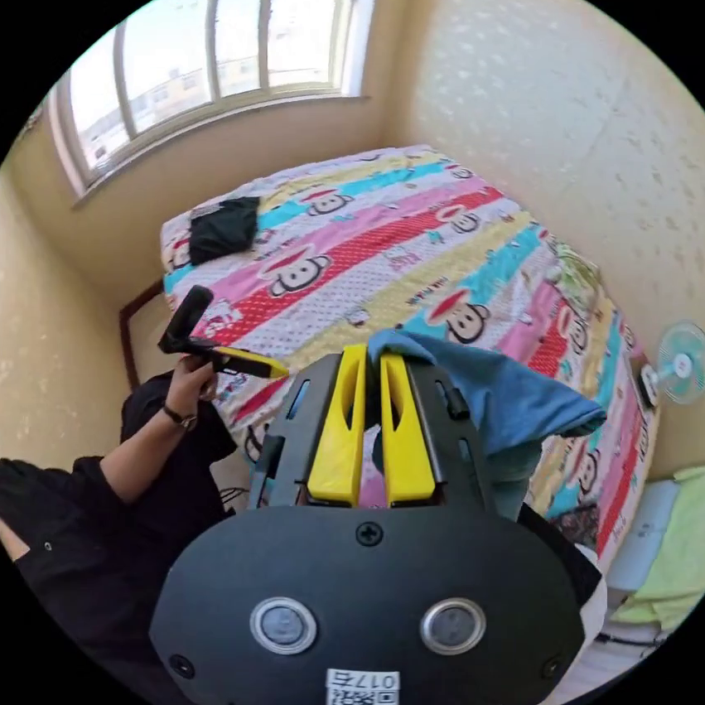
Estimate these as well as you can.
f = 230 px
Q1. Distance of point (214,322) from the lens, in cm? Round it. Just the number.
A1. 55

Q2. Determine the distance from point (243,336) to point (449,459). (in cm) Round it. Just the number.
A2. 57

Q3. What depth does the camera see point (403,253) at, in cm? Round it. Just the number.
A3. 69

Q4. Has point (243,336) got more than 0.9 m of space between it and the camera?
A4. No.

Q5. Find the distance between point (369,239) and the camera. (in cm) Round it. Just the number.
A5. 71

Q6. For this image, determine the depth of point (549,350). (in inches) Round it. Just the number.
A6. 23

